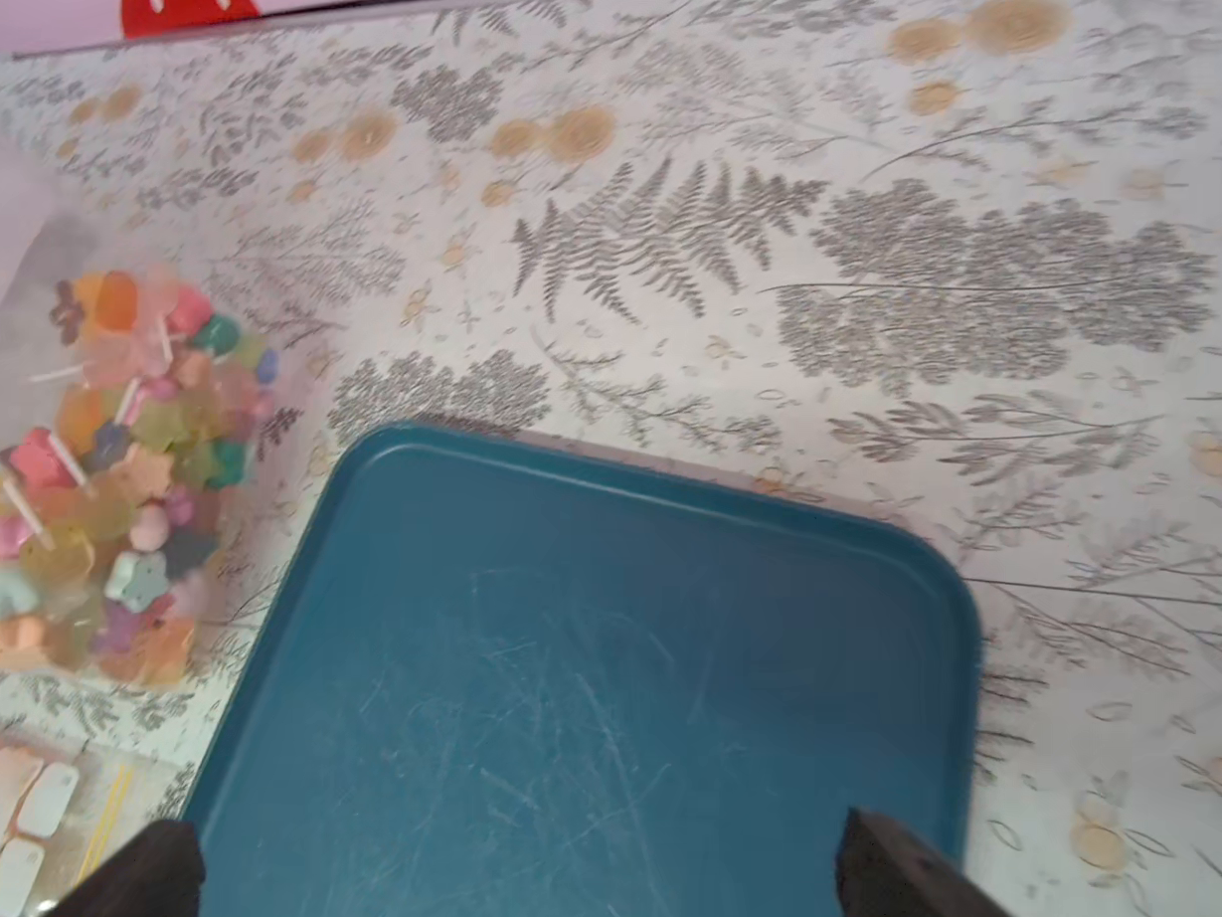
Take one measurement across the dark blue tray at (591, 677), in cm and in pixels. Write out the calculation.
Physical span ≈ 28.0 cm
Edge pixels: (212, 749), (963, 823)
Apparent span = √((963 - 212)² + (823 - 749)²) = 755 px
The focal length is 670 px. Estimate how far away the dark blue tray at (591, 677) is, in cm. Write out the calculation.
Depth = focal length × physical span / apparent span = 670 × 28.0 / 755 = 24.8 cm
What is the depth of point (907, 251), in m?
0.298
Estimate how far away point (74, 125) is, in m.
0.556
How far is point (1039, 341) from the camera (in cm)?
26.6
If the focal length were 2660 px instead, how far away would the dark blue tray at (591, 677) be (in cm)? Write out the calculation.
Depth = focal length × physical span / apparent span = 2660 × 28.0 / 755 = 98.6 cm
